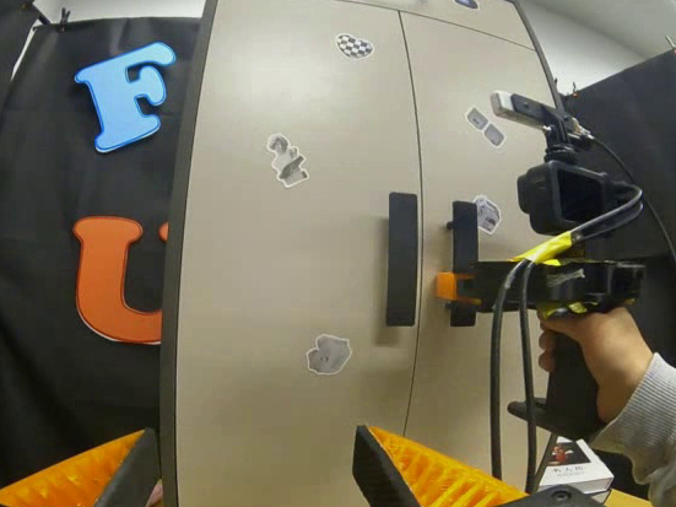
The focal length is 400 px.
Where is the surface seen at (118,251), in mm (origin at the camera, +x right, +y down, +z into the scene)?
(-408, -7, 652)

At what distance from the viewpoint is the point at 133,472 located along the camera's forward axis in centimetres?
9.7

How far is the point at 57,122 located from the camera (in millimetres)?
626

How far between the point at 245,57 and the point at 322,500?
55.0 centimetres

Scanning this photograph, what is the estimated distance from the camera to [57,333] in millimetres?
597

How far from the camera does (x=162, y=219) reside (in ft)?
2.233

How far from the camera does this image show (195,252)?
330 mm

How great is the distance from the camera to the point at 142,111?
68.9cm

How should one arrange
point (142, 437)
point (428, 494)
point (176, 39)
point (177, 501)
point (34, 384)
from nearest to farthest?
point (428, 494)
point (142, 437)
point (177, 501)
point (34, 384)
point (176, 39)

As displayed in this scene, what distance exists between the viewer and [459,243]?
371 mm

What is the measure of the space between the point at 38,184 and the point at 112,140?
18.6cm

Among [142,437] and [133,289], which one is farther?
[133,289]

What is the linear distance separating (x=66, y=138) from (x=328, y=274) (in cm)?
66.9

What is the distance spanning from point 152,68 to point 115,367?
719mm

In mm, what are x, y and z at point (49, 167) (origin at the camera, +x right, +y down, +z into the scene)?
(-569, -206, 616)

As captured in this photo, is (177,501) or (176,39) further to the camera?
(176,39)

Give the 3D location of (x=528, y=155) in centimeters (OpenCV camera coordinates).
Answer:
(24.2, -13.7, 43.8)

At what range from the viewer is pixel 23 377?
1.851 feet

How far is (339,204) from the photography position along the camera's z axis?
372mm

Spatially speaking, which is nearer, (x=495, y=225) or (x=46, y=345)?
(x=495, y=225)

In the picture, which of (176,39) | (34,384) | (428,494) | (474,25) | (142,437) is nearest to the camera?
(428,494)

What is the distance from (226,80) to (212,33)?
0.079 m

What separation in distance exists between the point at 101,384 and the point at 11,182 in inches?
20.18
